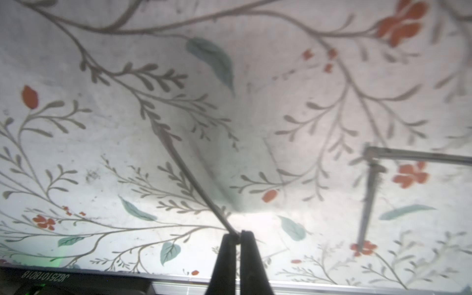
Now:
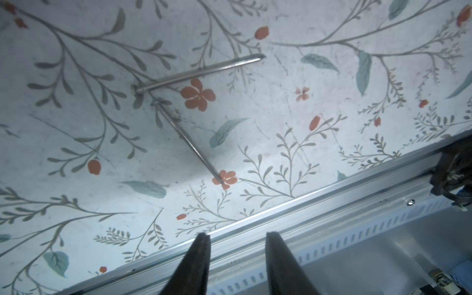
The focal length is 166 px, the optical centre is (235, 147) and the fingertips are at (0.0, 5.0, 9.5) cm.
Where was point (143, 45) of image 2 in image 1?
[408, 119]
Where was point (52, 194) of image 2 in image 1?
[217, 202]
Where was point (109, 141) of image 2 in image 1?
[302, 181]
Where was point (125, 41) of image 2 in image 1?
[396, 110]
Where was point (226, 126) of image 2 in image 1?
[409, 208]
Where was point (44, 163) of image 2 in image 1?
[235, 178]
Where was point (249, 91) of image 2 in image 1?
[461, 188]
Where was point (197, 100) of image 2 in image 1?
[406, 178]
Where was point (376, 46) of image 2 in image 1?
out of view
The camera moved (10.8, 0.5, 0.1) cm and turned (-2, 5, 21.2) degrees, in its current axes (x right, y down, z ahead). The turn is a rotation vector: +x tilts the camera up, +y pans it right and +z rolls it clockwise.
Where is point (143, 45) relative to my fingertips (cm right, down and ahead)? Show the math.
Match in image 1: (408, 119)
Lens distortion: small
Without the rotation = (408, 119) rotated by (2, -5, -21.2) degrees = (362, 61)
Disparity in x = 362 − 143 = 219 px
Pixels from centre = 362 − 235 = 127 px
Depth = (focal length × move right − pixels from centre × move ahead) / disparity = (166 × 10.8 − 127 × 0.1) / 219 = (1792.8 − 12.7) / 219 = 1780.1 / 219 = 8.1 cm
Right of the camera ≈ -4.5 cm
Down from the camera ≈ -4.7 cm
Offset = (right, down, depth) − fingertips = (-4.5, -4.7, 8.1) − (0.0, 5.0, 9.5) = (-4.5, -9.7, -1.4) cm
Would closing now pinch that exact spot? no
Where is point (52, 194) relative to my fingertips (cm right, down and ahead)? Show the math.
Match in image 1: (217, 202)
Lens distortion: small
Without the rotation = (217, 202) rotated by (2, -5, -21.2) degrees = (223, 202)
Disparity in x = 223 − 52 = 171 px
Pixels from centre = 223 − 235 = -12 px
Depth = (focal length × move right − pixels from centre × move ahead) / disparity = (166 × 10.8 − (-12) × 0.1) / 171 = (1792.8 − (-1.2)) / 171 = 1794 / 171 = 10.5 cm
Right of the camera ≈ -11.7 cm
Down from the camera ≈ 2.8 cm
Offset = (right, down, depth) − fingertips = (-11.7, 2.8, 10.5) − (0.0, 5.0, 9.5) = (-11.7, -2.2, 1.0) cm
Would closing now pinch that exact spot? no
